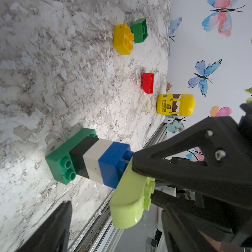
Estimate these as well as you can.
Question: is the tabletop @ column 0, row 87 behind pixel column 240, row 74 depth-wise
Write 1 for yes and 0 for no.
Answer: 0

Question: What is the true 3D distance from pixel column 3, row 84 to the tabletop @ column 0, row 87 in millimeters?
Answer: 3 mm

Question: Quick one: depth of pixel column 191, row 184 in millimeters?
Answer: 95 mm

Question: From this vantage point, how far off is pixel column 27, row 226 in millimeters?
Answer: 130 mm

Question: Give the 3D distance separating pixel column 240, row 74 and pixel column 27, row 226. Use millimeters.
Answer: 760 mm

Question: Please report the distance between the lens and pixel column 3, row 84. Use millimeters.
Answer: 102 mm

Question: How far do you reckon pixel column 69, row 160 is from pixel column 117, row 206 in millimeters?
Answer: 73 mm

